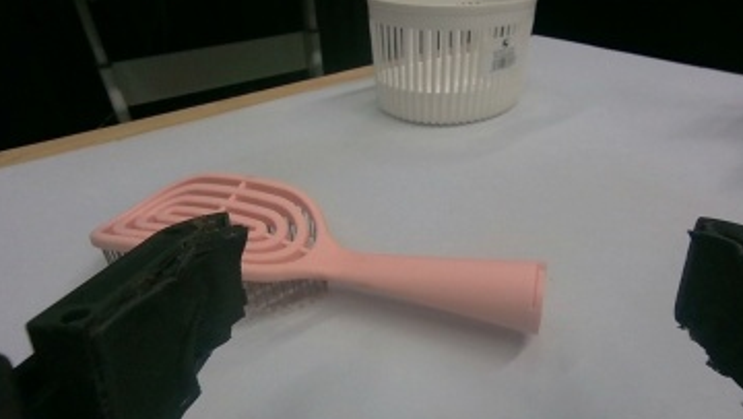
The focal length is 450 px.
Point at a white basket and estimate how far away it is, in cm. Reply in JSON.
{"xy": [448, 29], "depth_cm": 35.3}
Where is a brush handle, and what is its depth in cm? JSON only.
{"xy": [490, 292], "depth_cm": 18.6}
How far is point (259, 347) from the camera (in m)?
0.20
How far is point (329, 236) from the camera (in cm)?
22.4
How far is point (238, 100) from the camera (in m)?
0.53
